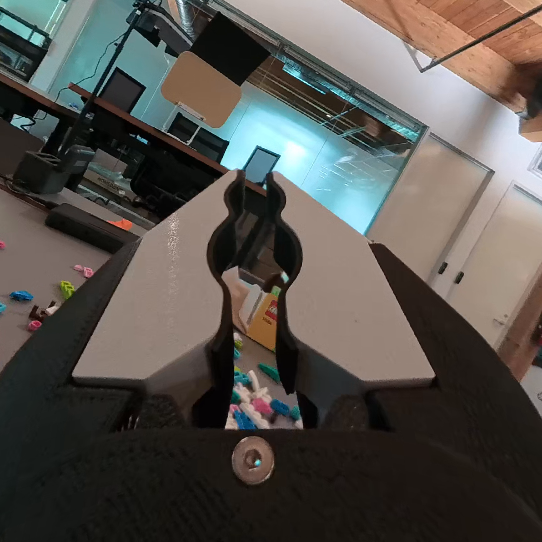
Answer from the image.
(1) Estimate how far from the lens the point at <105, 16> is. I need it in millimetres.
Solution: around 3316 mm
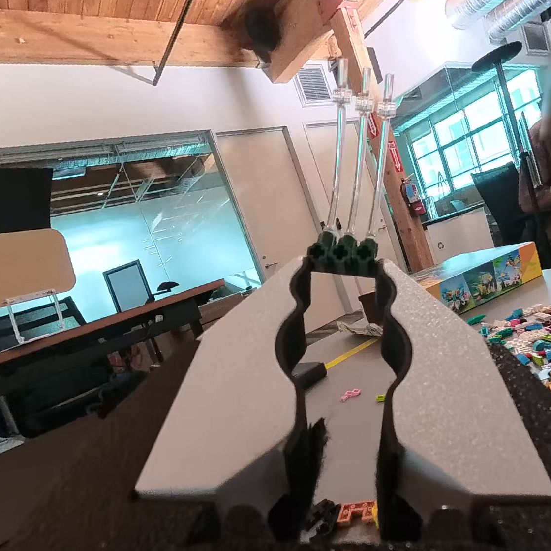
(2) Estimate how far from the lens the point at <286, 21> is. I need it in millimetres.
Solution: around 4386 mm
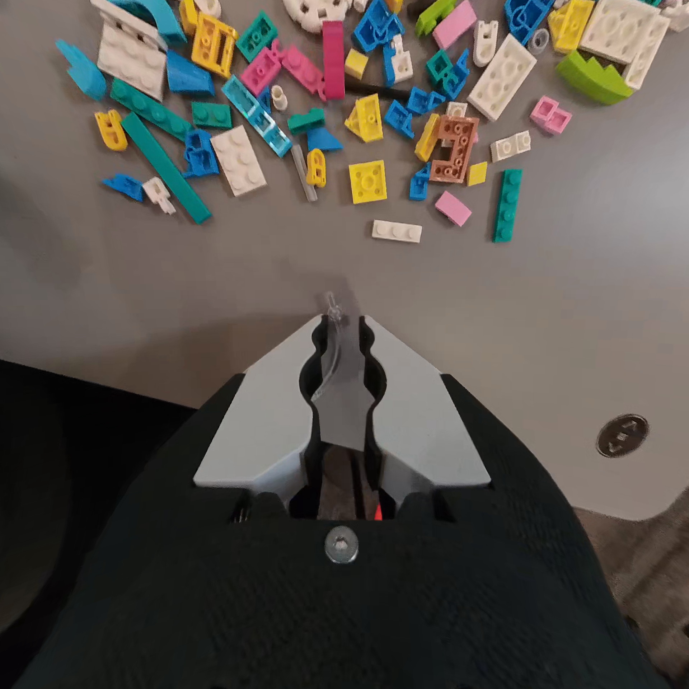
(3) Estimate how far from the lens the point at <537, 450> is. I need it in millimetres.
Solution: around 196 mm
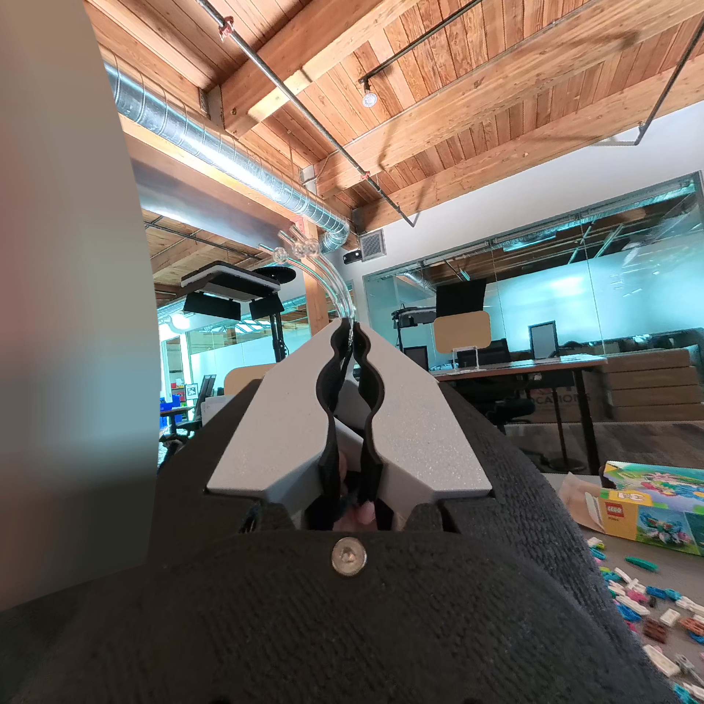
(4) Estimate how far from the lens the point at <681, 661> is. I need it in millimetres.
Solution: around 279 mm
